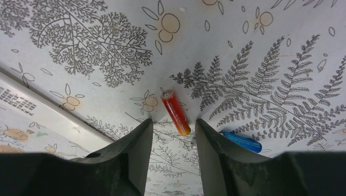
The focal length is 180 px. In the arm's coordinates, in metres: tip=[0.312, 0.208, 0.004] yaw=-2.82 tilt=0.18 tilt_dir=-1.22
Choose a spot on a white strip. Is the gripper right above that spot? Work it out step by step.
White strip: at (25, 102)
Where the gripper would land: (173, 121)
Error right in the image ≈ -0.111 m
Error up in the image ≈ 0.025 m
Image right, in the arm's axes = (cos(yaw), sin(yaw)) = (cos(-2.82), sin(-2.82)) = (-0.949, -0.316)
Image up, in the arm's axes = (-sin(yaw), cos(yaw)) = (0.316, -0.949)
Move = error right * image right + error up * image up = -0.111 * (-0.949, -0.316) + 0.025 * (0.316, -0.949) = (0.113, 0.011) m
Goal = tip + move = (0.312, 0.208) + (0.113, 0.011) = (0.425, 0.219) m
Distance to move = sqrt(0.113^2 + 0.011^2) = 0.114 m
Lined up (within 0.02 m)? 0.114 >= 0.02, so no
